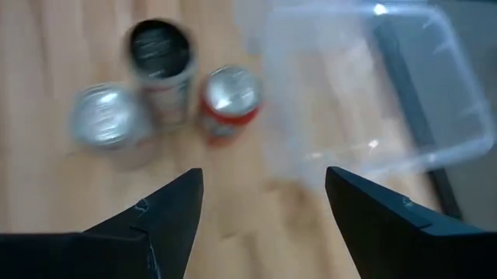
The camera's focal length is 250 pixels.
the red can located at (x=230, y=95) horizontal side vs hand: left
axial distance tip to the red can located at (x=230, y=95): 5.7 in
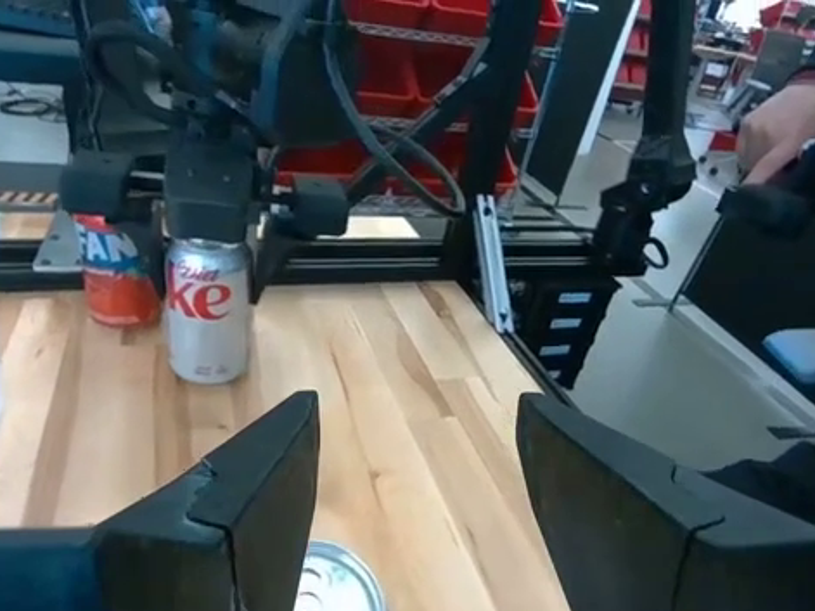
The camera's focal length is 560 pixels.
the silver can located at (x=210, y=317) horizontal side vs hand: left
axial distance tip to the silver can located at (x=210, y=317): 11.7 in
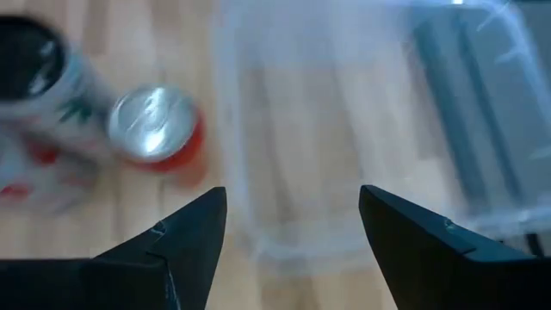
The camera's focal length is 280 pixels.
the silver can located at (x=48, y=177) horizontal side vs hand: left
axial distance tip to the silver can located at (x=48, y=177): 3.6 in
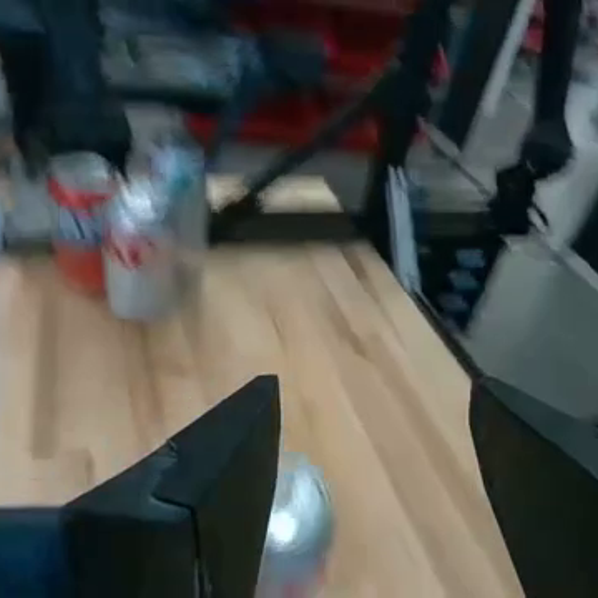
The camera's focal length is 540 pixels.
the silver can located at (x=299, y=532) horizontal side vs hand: left
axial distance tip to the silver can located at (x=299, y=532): 4.3 in
